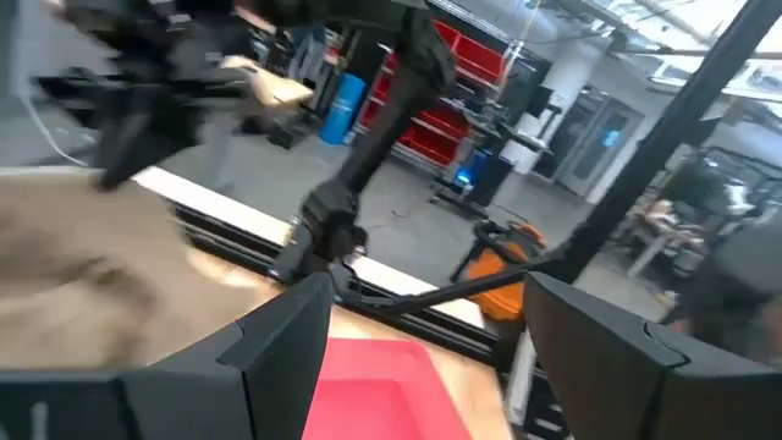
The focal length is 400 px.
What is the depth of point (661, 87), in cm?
489.0
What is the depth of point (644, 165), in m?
0.551
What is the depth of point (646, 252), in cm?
488.6
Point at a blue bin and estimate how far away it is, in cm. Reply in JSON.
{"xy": [351, 86], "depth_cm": 408.3}
